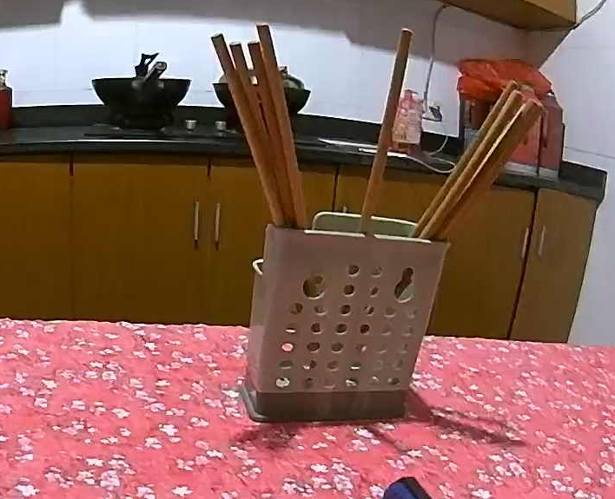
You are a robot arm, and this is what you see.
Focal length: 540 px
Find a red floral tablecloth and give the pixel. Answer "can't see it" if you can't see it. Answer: (36,468)
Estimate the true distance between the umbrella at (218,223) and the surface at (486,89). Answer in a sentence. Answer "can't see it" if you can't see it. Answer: can't see it
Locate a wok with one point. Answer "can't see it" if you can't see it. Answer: (140,92)
